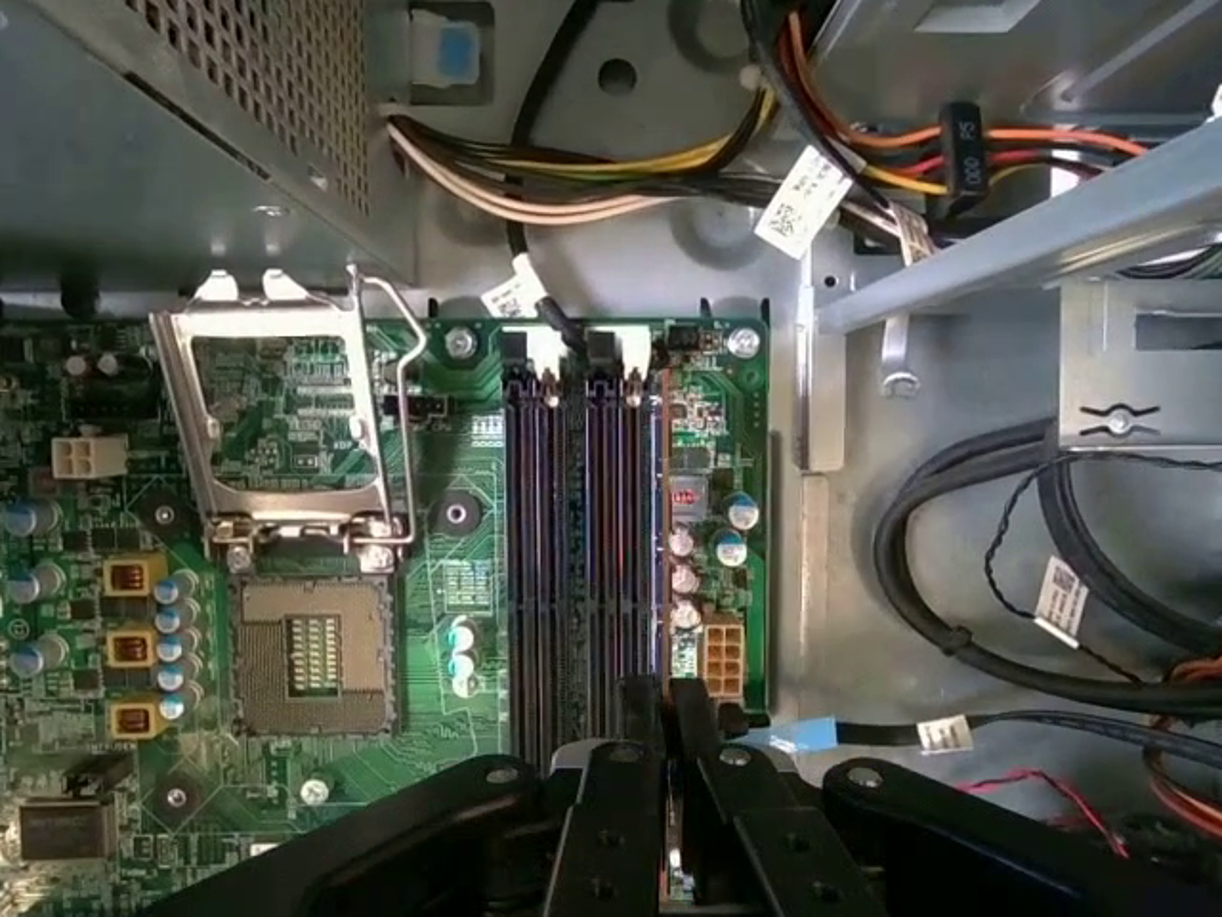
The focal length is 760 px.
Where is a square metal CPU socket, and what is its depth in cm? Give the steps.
Position in the image: (312, 639)
Edges: (235, 657), (390, 657)
Apparent span = 390 - 235 = 155 px
Physical span ≈ 4.0 cm
Distance from the camera = focal length * physical span / apparent span = 760 * 4.0 / 155 = 19.6 cm
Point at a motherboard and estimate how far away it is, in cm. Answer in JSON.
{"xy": [222, 682], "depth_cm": 19.6}
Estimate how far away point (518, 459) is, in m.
0.190
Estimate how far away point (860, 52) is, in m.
0.148
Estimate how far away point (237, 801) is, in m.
0.198
